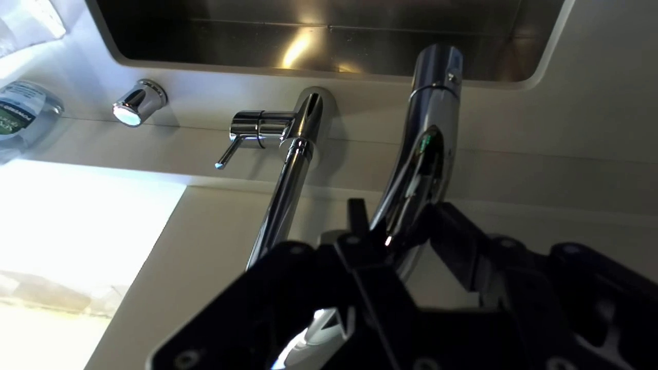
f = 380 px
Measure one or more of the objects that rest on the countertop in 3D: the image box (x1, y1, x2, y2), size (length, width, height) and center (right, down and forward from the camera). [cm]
chrome knob: [113, 79, 168, 127], [4.5, 3.5, 6.0], [-26.2, -11.6, 52.8] cm

